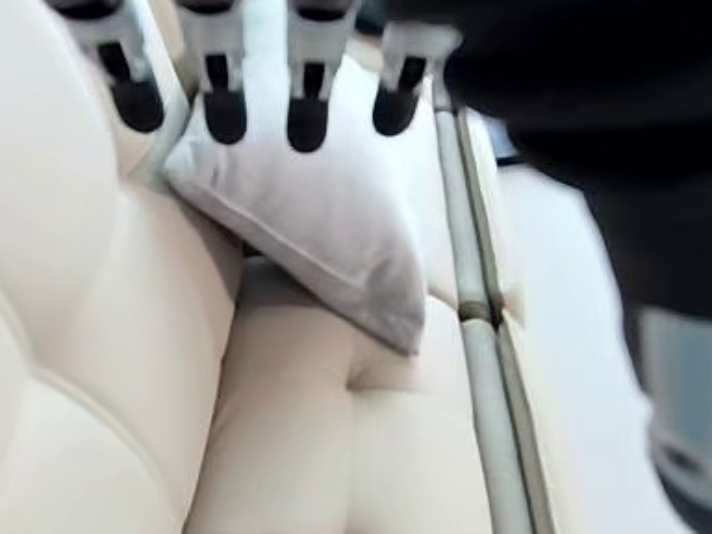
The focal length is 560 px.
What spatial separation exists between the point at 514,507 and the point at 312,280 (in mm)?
342

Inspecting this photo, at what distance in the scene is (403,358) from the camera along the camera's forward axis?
71.7 cm

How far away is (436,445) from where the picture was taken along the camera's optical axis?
654 mm

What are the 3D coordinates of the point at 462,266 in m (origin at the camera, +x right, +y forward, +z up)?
(0.168, 0.928, 0.002)

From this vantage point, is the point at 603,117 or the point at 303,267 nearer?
the point at 603,117

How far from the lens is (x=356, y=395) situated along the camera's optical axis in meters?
0.657

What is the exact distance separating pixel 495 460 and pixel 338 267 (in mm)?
301

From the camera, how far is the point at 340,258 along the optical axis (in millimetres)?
625

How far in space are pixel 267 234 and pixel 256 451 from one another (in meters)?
0.221

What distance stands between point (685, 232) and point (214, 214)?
1.686ft

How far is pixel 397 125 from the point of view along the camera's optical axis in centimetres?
15.4

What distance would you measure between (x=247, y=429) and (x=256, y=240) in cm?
19.8

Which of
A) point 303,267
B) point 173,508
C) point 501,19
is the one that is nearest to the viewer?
point 501,19

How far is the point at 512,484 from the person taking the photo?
2.246 feet

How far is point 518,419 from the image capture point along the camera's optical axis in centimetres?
74.9

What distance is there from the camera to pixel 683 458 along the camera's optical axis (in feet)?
0.398

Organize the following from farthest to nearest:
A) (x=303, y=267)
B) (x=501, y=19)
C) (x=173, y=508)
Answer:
(x=303, y=267)
(x=173, y=508)
(x=501, y=19)

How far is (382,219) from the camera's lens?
0.654 meters

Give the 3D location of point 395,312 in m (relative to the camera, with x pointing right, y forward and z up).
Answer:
(0.046, 0.705, -0.056)

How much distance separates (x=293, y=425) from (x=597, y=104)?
584 millimetres

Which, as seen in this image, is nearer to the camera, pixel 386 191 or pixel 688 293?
pixel 688 293

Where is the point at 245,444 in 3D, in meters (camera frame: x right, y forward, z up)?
(-0.115, 0.572, -0.181)

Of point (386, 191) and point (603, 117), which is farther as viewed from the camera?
point (386, 191)
